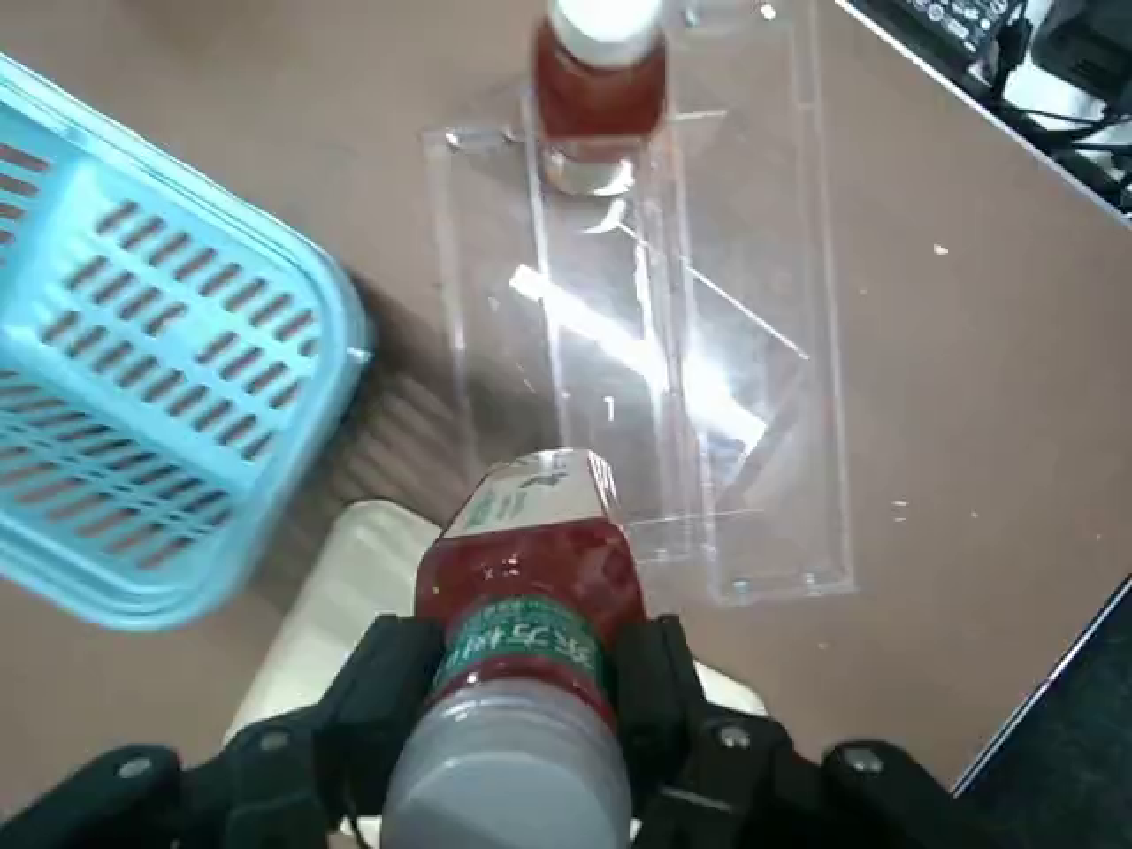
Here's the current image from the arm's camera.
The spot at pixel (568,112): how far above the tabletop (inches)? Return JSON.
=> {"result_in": 8.3}
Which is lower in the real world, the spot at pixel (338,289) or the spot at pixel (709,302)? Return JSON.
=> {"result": "spot at pixel (709,302)"}
